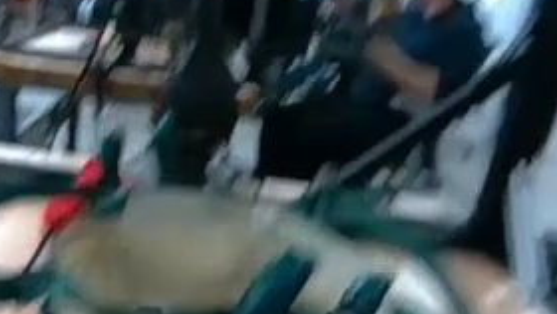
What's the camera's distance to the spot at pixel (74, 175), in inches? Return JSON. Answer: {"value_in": 30.4}
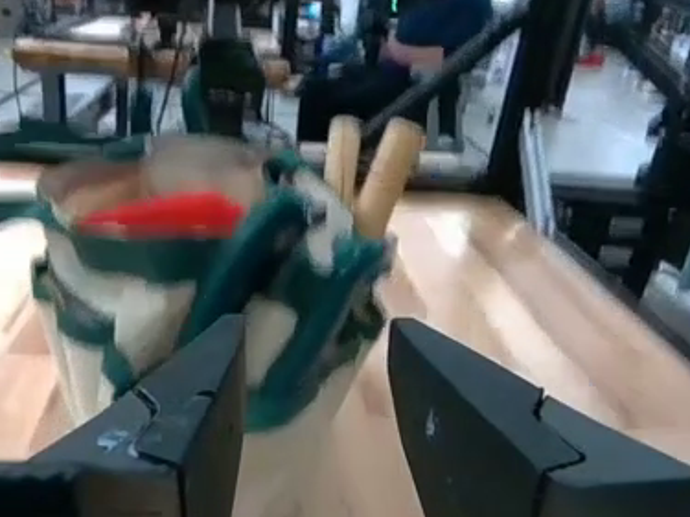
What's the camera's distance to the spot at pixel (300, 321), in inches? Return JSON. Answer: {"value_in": 8.1}
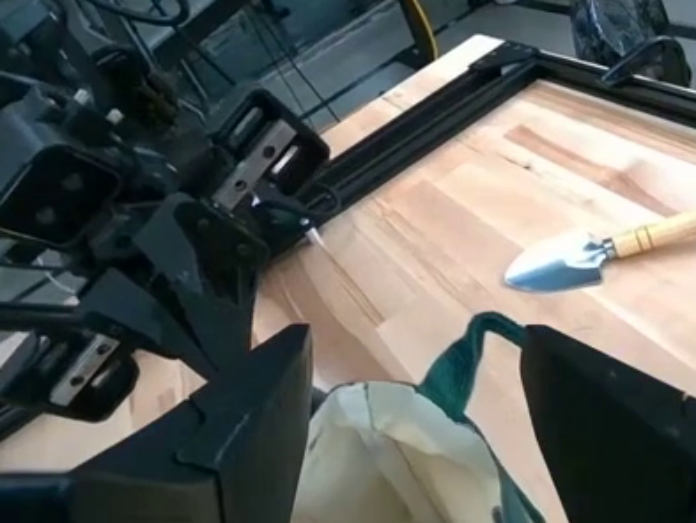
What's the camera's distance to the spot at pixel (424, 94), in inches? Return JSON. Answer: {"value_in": 28.5}
